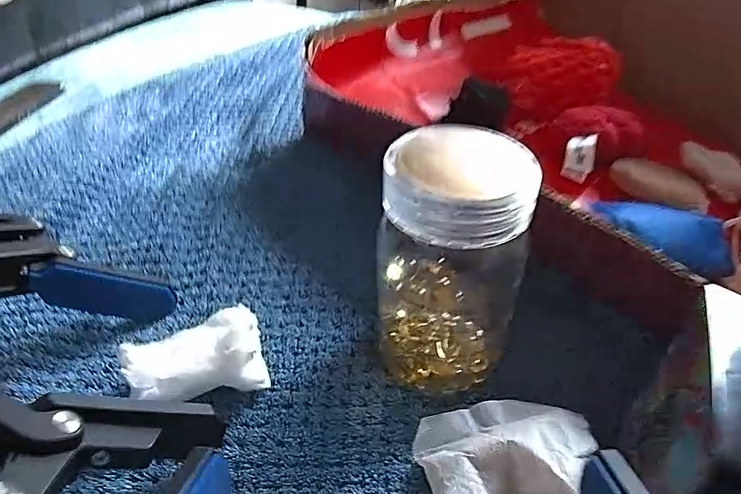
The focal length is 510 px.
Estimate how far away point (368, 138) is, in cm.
21.7
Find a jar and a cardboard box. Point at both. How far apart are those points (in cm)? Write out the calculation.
Jar: pixel (458, 186), depth: about 11.3 cm
Cardboard box: pixel (718, 49), depth: about 26.8 cm
Offset across the image: about 26.3 cm
Depth offset = 26.8 - 11.3 = 15.5 cm
Total distance = sqrt(offset across the image^2 + depth offset^2) = sqrt(26.3^2 + 15.5^2) = 30.5 cm
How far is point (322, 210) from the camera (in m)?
0.211
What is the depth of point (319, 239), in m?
0.199
